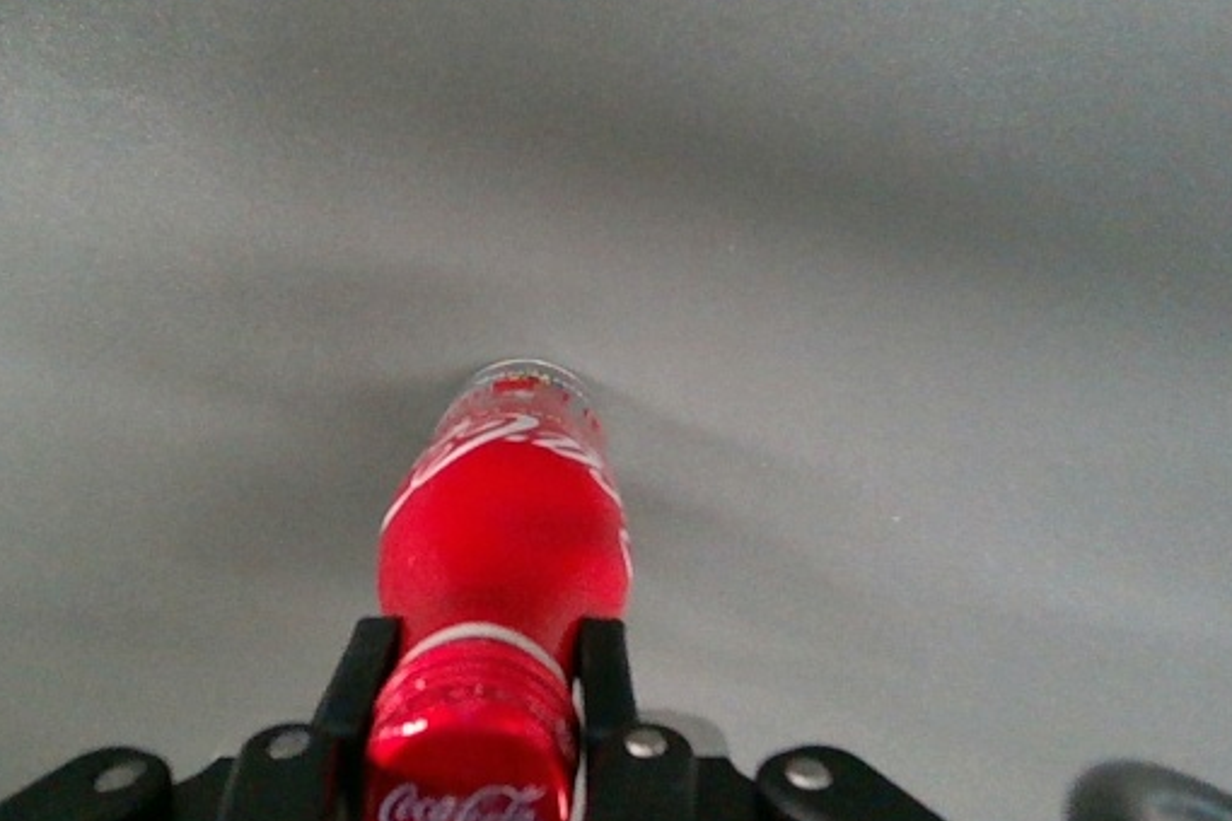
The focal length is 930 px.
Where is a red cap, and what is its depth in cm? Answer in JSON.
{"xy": [472, 742], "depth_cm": 10.5}
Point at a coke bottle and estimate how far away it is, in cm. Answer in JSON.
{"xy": [506, 525], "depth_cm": 15.0}
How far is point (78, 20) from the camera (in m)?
0.28
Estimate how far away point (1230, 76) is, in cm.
27.0
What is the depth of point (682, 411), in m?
0.29
